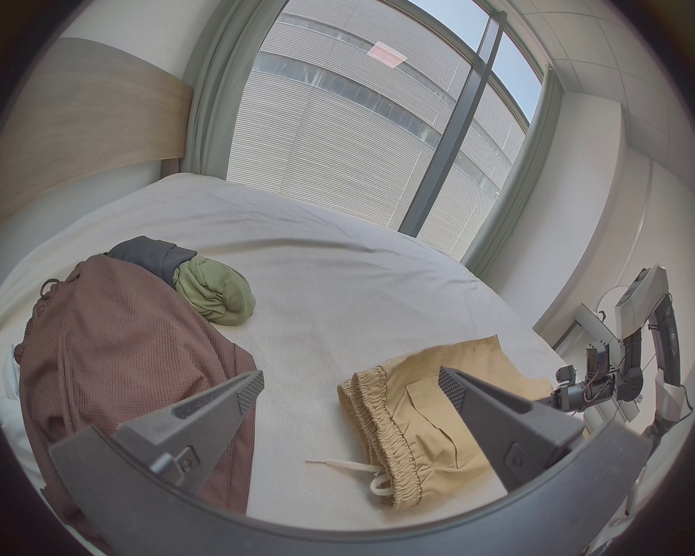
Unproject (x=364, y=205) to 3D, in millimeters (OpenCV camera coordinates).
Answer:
(121, -539, 1313)

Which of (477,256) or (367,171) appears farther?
(477,256)

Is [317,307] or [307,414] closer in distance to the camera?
[307,414]

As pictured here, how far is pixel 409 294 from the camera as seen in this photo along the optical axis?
50.3cm

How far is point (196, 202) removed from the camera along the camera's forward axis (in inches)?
19.03

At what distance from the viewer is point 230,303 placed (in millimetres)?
223

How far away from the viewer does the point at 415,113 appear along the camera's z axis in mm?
999

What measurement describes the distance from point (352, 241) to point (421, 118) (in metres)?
1.185

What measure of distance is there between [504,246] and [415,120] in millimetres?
1521

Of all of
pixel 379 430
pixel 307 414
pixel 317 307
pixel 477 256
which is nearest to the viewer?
pixel 379 430

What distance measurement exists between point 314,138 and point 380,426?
51.13 inches

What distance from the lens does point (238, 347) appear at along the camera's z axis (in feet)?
0.653

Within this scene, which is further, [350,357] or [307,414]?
[350,357]

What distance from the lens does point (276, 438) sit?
0.141 m

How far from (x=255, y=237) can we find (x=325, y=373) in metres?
0.373

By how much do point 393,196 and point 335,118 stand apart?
681 millimetres

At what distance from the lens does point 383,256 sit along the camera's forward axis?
691 mm

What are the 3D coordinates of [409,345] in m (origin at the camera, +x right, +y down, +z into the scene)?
(0.113, 0.124, 0.328)

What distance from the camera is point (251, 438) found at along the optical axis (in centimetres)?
13.0

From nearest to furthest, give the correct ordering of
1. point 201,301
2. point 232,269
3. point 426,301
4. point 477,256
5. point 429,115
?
point 201,301 < point 232,269 < point 426,301 < point 429,115 < point 477,256

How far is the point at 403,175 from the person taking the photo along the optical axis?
1.253m

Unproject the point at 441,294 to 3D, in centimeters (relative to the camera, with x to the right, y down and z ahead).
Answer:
(31.6, 5.3, 59.9)

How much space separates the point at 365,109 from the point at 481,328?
132.8 cm
